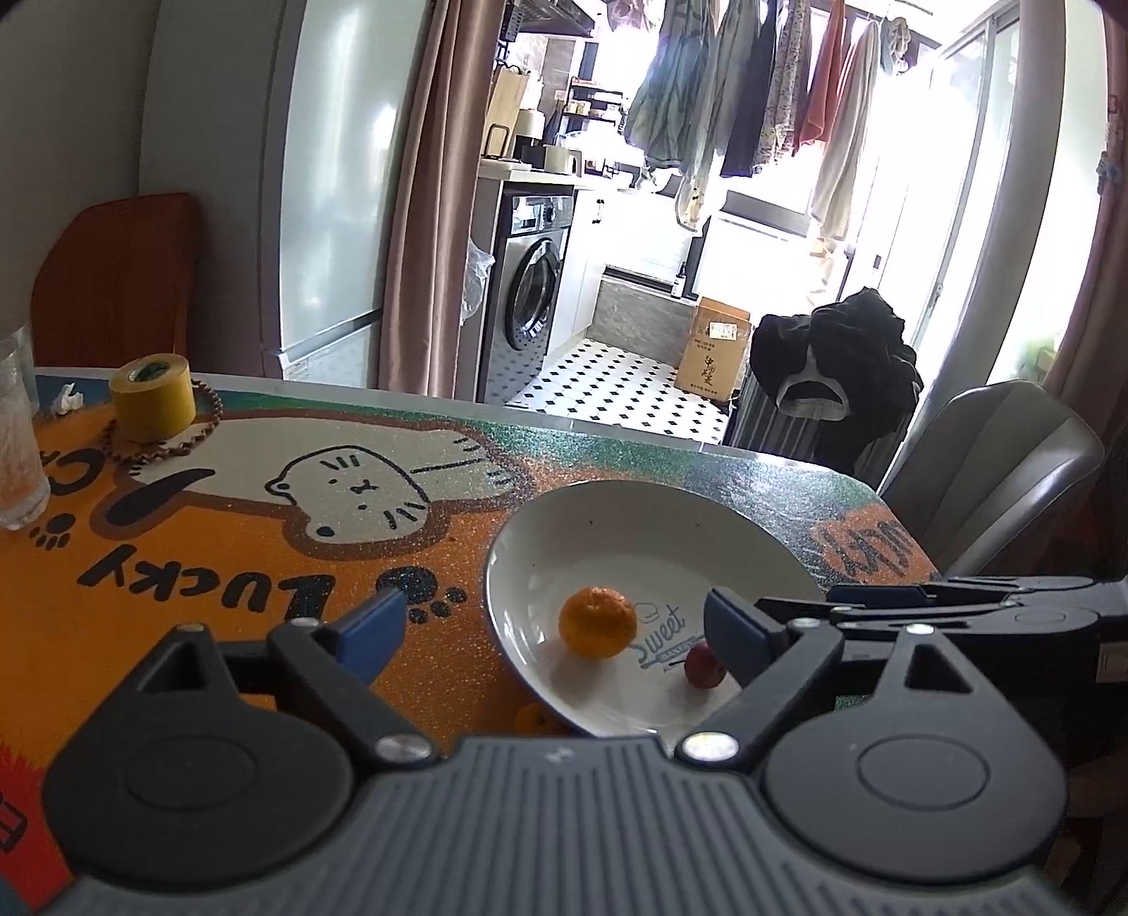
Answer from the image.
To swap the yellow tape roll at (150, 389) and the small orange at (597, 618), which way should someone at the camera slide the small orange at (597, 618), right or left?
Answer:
left
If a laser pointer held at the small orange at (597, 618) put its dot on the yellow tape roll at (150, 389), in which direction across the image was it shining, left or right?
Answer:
left
